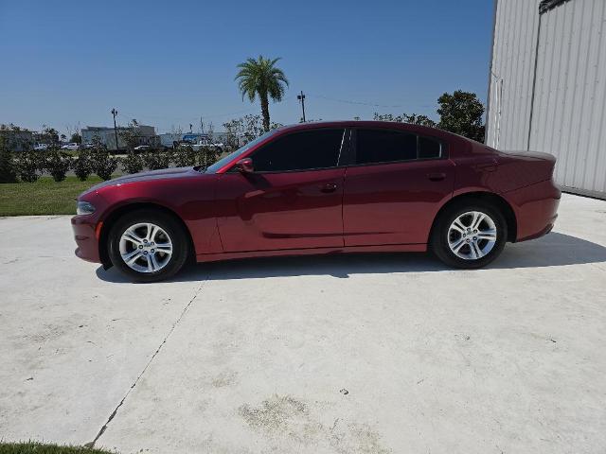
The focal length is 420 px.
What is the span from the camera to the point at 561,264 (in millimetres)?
4203

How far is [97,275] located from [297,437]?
3174 mm

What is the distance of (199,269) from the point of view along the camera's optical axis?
4383 mm

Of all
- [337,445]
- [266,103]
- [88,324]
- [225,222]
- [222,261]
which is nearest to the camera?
[337,445]

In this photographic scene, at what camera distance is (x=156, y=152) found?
19391 mm

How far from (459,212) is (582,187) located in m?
5.74

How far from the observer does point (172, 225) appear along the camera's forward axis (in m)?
3.91

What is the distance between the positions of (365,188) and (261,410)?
234 cm

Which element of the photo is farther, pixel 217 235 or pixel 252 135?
pixel 252 135

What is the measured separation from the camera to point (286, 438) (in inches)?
76.1

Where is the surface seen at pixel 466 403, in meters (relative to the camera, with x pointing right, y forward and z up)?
(0.82, 2.13, -0.89)

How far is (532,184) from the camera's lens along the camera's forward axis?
4082 mm

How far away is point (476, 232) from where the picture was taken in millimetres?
4070

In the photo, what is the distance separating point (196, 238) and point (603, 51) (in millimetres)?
7857

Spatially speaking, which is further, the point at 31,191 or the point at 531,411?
the point at 31,191

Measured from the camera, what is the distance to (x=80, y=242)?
4008mm

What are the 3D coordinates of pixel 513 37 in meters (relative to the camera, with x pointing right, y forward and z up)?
(5.43, 10.91, 4.90)

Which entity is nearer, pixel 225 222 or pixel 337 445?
pixel 337 445

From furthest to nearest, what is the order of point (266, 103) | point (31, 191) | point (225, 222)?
point (266, 103)
point (31, 191)
point (225, 222)

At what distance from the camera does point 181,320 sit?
3.17m

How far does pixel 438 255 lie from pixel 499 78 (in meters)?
10.0

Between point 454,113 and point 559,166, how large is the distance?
19321 mm

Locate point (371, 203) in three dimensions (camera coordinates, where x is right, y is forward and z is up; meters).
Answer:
(0.64, 3.94, 0.22)
